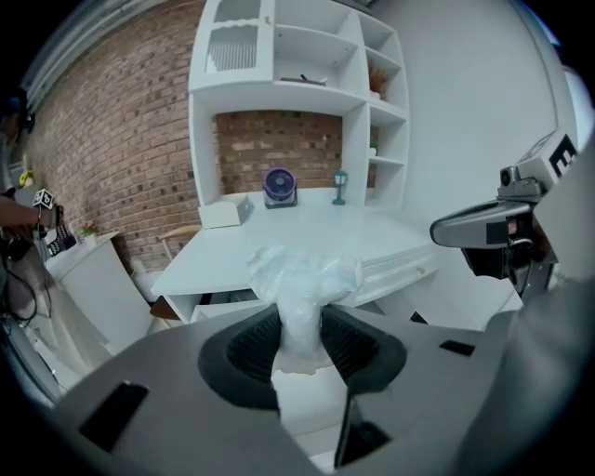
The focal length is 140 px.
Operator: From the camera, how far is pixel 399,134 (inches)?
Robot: 22.8 in
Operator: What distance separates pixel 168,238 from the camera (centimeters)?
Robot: 65.2 cm
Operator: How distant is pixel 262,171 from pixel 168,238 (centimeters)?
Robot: 68.5 cm
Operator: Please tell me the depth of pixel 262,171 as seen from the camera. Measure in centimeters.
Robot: 74.3 cm
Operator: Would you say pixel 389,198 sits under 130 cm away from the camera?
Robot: yes
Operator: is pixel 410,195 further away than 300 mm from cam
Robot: yes
